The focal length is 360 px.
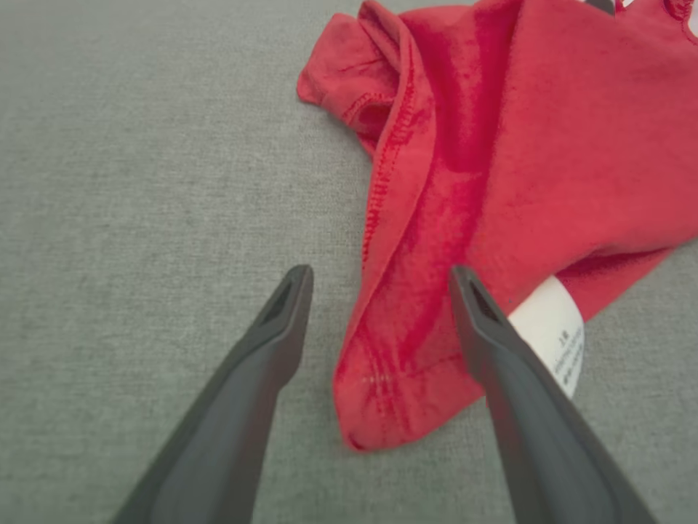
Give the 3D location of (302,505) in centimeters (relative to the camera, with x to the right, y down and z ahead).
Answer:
(-1.2, 6.6, 9.9)

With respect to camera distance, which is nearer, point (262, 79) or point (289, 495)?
point (289, 495)

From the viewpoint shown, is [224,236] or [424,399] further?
[224,236]

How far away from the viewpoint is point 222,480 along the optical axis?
0.190ft

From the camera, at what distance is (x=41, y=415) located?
11.3cm

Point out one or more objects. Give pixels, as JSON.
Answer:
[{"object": "white label", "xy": [552, 330]}]

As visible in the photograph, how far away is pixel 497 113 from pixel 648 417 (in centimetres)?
12.0

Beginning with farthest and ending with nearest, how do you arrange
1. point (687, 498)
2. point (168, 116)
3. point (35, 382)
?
point (168, 116) → point (35, 382) → point (687, 498)

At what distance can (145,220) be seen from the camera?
5.76 inches

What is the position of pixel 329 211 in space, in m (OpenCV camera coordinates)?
(-0.007, -0.021, 0.146)

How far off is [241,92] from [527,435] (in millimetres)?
202

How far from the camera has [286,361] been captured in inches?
3.29

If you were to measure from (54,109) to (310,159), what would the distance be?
0.463ft

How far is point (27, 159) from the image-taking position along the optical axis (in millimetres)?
171

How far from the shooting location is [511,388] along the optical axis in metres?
0.066

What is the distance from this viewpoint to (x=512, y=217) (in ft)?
0.384

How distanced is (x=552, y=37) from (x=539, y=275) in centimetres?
10.3

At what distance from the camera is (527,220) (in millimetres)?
116
